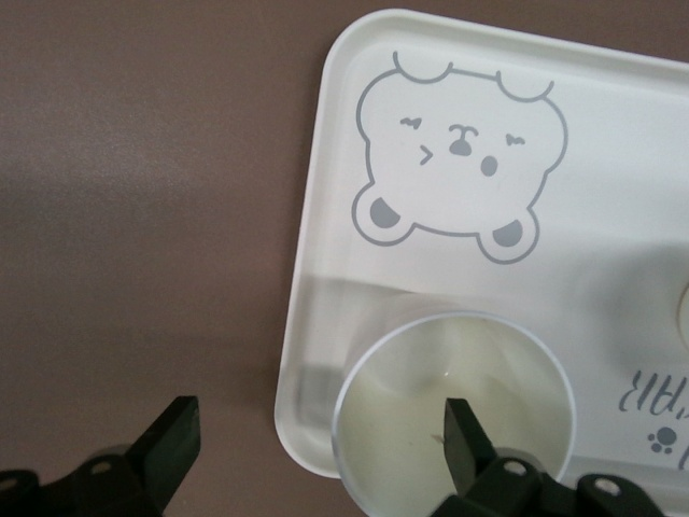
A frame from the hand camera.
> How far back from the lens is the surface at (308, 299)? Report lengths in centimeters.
The camera is 20.5 centimeters from the surface at (308, 299).
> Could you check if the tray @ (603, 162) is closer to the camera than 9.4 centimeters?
No
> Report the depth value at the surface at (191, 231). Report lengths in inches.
Maybe 8.0 inches.
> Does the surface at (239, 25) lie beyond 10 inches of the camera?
No
